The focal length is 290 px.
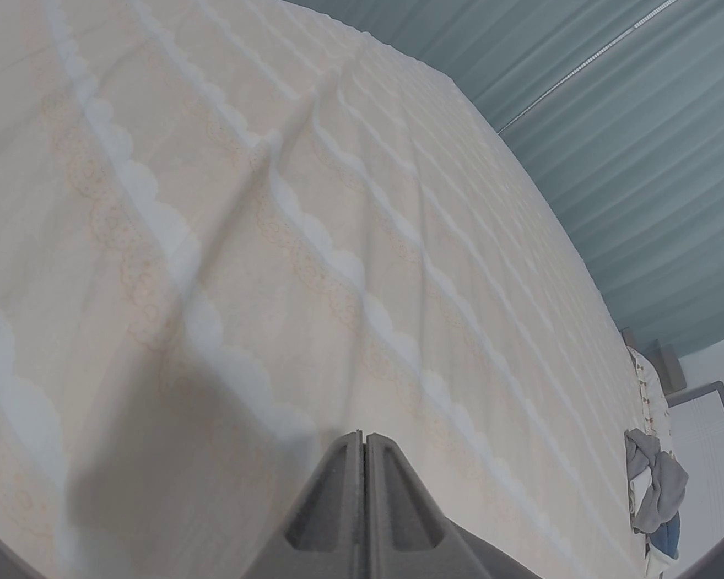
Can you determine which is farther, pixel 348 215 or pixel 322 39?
pixel 322 39

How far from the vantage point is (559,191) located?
119.3 cm

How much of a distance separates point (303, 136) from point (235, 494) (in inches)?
8.23

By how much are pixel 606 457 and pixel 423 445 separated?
0.435m

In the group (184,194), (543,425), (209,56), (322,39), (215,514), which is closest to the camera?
(215,514)

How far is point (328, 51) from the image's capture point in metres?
0.313

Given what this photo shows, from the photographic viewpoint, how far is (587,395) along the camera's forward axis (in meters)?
0.342

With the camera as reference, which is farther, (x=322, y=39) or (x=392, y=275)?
(x=322, y=39)

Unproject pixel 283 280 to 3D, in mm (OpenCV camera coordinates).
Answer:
(-36, -4, 129)

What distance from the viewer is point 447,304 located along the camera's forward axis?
203 millimetres

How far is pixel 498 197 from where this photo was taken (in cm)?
43.8

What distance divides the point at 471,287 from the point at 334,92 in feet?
0.755

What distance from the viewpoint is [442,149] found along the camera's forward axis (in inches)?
14.29

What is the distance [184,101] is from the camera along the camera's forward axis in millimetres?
138

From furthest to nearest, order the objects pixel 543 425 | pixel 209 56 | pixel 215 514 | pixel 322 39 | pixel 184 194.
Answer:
pixel 322 39
pixel 543 425
pixel 209 56
pixel 184 194
pixel 215 514

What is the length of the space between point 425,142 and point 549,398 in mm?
329

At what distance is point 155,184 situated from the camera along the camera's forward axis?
107 millimetres

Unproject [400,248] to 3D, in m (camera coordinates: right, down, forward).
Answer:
(0.027, -0.028, 0.195)

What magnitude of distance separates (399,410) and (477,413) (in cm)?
7.1

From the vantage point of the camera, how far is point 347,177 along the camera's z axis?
195 mm

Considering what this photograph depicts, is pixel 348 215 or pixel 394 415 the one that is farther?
pixel 348 215

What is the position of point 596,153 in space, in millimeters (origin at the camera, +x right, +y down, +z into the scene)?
(1088, -635, 1019)

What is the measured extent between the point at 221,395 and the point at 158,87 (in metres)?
0.183
